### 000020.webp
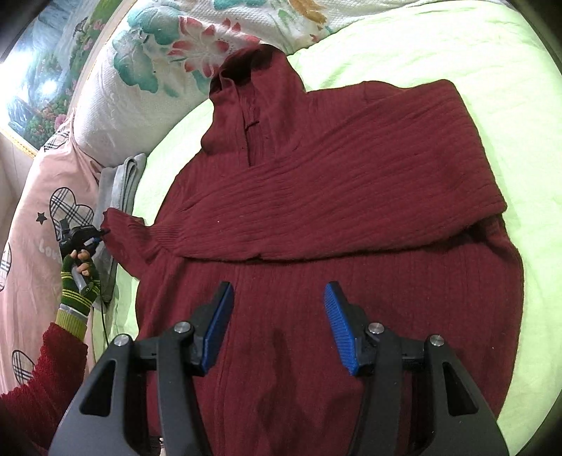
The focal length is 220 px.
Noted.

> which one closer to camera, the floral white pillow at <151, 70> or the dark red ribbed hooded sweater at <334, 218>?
That's the dark red ribbed hooded sweater.
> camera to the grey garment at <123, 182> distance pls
Looks like 507 mm.
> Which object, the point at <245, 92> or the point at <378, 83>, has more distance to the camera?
That would be the point at <245, 92>.
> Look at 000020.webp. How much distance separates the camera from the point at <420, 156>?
I'd estimate 136 mm.
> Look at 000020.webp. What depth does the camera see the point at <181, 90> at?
Around 406 mm.
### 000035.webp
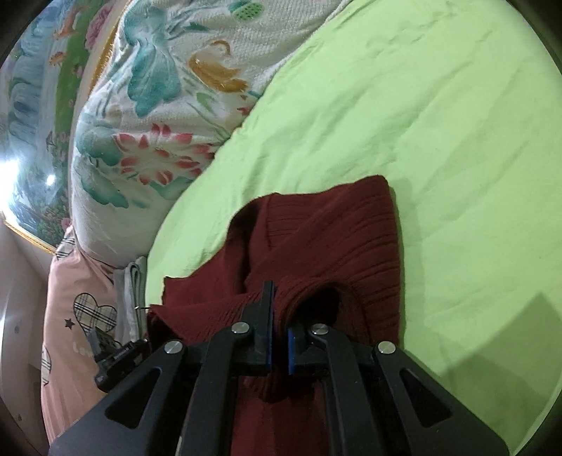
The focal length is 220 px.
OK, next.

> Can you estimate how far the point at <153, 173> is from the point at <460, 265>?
They're about 525 mm apart.
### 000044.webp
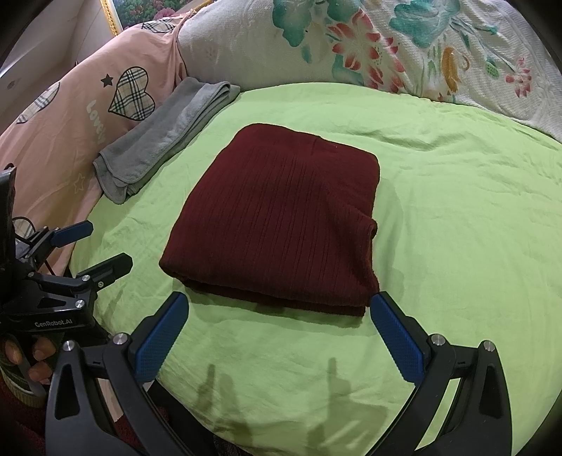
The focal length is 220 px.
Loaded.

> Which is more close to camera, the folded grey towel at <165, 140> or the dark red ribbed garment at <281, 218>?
The dark red ribbed garment is in front.
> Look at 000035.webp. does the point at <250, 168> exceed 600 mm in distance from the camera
no
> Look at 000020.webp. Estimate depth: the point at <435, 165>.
125 mm from the camera.
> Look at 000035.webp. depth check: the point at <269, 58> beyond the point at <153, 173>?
no
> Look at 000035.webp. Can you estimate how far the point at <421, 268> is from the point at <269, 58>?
The distance is about 366 mm.
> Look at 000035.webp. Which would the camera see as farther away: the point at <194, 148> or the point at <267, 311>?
The point at <194, 148> is further away.
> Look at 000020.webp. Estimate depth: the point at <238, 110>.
Around 330 mm.
